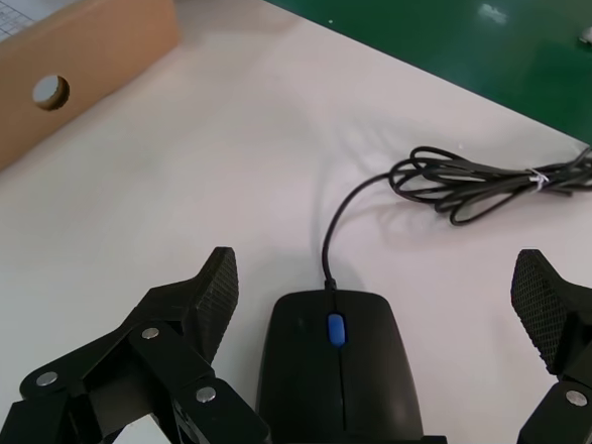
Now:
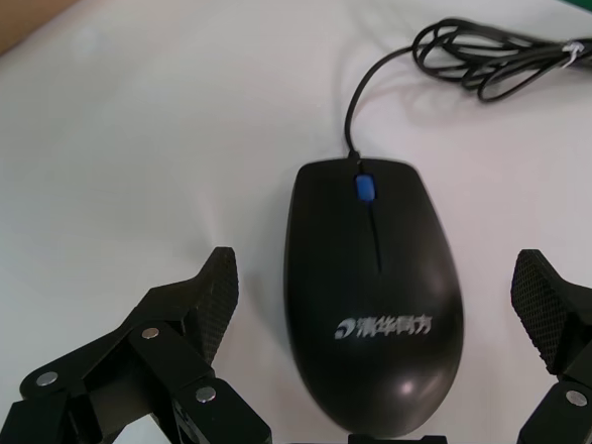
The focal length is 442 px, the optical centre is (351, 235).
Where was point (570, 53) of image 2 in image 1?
[537, 183]
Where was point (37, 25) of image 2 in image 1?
[38, 144]
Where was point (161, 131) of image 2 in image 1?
[147, 253]
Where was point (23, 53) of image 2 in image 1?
[22, 172]
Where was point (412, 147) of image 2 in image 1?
[385, 272]
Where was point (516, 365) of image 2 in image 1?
out of view
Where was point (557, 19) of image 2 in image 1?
[527, 139]
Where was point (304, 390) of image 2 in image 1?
out of view
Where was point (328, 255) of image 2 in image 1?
[296, 405]
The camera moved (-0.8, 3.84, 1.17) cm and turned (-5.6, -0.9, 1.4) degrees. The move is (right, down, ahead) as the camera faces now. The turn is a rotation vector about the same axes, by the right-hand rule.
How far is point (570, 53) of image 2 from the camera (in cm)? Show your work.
Match in image 1: (537, 183)
Lens distortion: small
With the camera's turn undone = (537, 183) rotated by (5.6, 0.9, -1.4) degrees = (547, 133)
Parallax in y = 133 - 53 = 80 px
Pixels from centre = 133 - 235 = -102 px
Depth = (focal length * move down - pixels from centre * move ahead) / parallax = (442 * 3.84 - (-102) * 1.17) / 80 = (1697.28 - (-119.34)) / 80 = 1816.62 / 80 = 22.7 cm
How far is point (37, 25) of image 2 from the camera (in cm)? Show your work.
Match in image 1: (38, 144)
Lens distortion: small
With the camera's turn undone = (38, 144) rotated by (5.6, 0.9, -1.4) degrees = (38, 107)
Parallax in y = 107 - 25 = 82 px
Pixels from centre = 107 - 235 = -128 px
Depth = (focal length * move down - pixels from centre * move ahead) / parallax = (442 * 3.84 - (-128) * 1.17) / 82 = (1697.28 - (-149.76)) / 82 = 1847.04 / 82 = 22.5 cm
